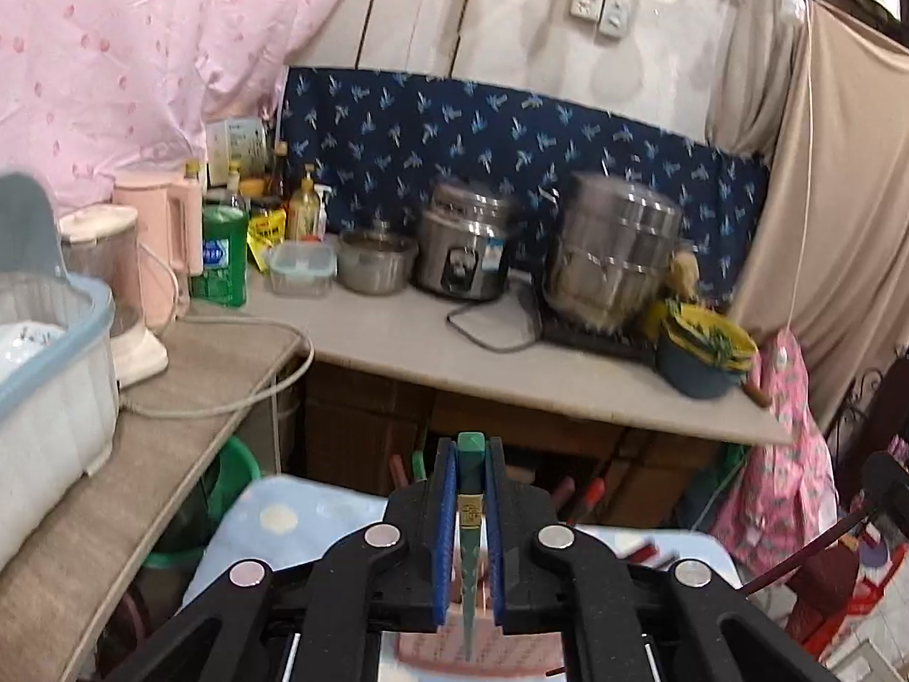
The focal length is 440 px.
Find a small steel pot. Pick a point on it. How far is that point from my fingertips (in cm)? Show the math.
Where the fingertips would meet: at (469, 449), depth ~ 13.1 cm
Small steel pot: at (374, 259), depth ~ 93.5 cm
Ahead = object depth - fingertip depth = 93.5 - 13.1 = 80.4 cm
Right of the fingertips ~ -20.6 cm
Down from the fingertips ~ -19.9 cm
Total distance = sqrt(ahead**2 + right**2 + down**2) = sqrt(80.4**2 + (-20.6)**2 + (-19.9)**2) = 85.3 cm
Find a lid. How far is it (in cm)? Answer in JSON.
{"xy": [103, 220], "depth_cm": 41.4}
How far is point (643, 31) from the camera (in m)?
1.029
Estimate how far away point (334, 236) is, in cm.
124.7
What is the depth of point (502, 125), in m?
1.089
